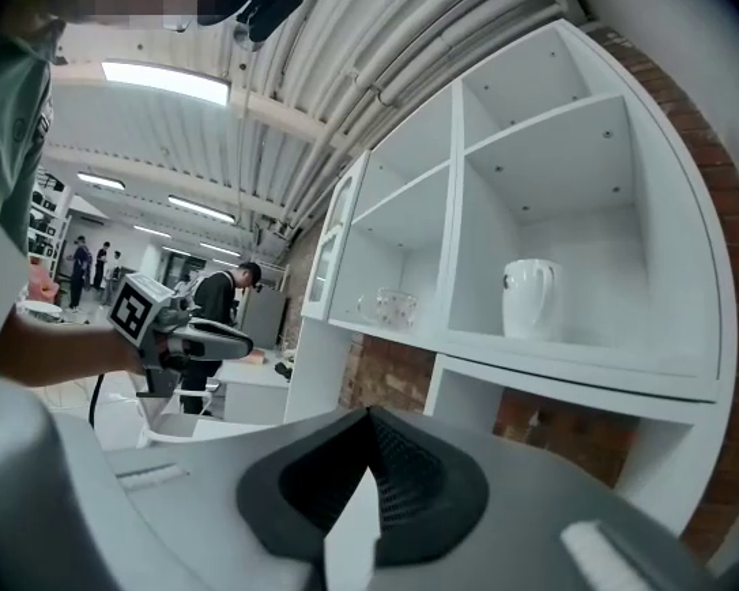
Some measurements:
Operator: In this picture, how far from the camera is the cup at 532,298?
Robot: Around 19.3 cm
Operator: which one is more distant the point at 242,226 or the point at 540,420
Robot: The point at 242,226
